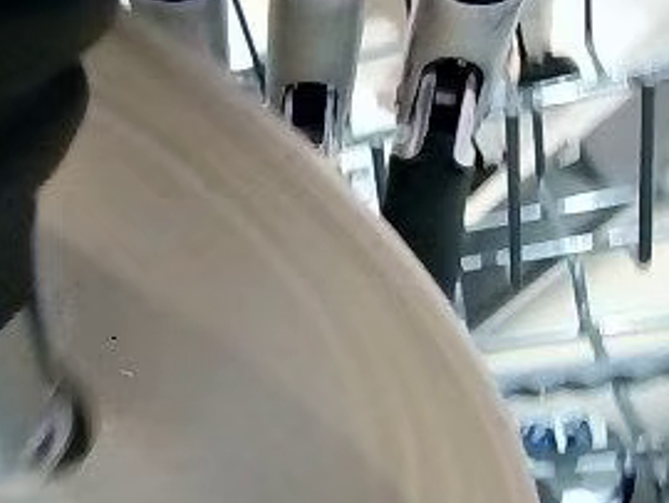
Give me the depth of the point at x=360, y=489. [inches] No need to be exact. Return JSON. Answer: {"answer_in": 7}
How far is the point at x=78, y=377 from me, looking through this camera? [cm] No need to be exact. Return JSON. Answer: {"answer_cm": 16}
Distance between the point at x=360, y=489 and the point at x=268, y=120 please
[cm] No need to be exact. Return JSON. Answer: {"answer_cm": 10}
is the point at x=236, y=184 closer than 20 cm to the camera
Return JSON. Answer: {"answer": true}
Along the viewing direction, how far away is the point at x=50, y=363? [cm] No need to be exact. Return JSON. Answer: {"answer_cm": 13}
